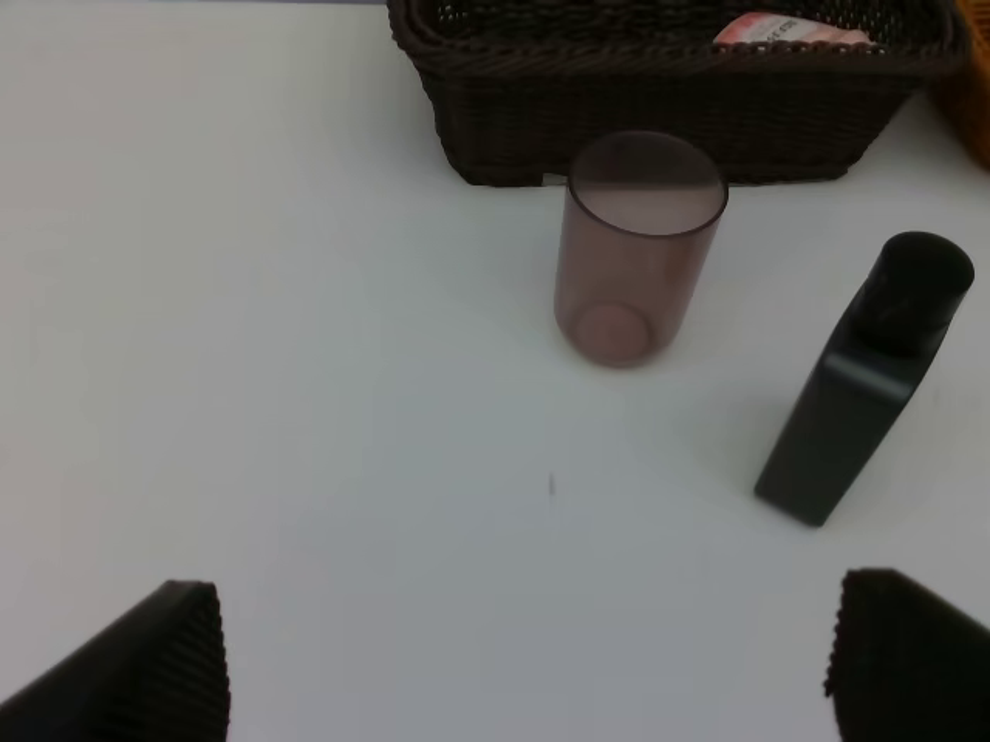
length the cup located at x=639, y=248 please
11 centimeters
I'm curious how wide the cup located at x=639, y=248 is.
6 centimeters
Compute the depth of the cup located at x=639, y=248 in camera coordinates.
38 centimeters
